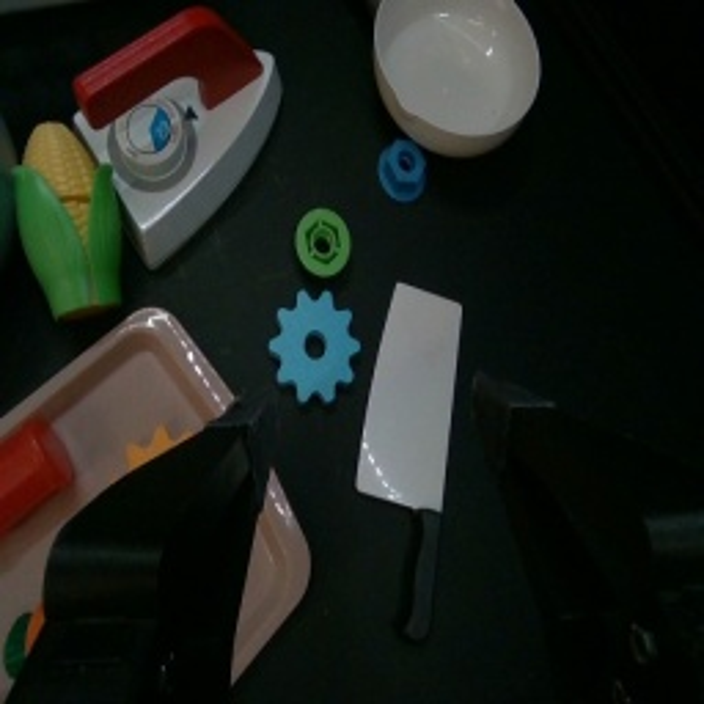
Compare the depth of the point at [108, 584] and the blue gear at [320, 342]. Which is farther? blue gear at [320, 342]
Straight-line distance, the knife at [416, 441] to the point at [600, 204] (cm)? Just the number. 21
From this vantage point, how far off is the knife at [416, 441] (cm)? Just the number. 26
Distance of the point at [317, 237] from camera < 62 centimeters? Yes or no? Yes
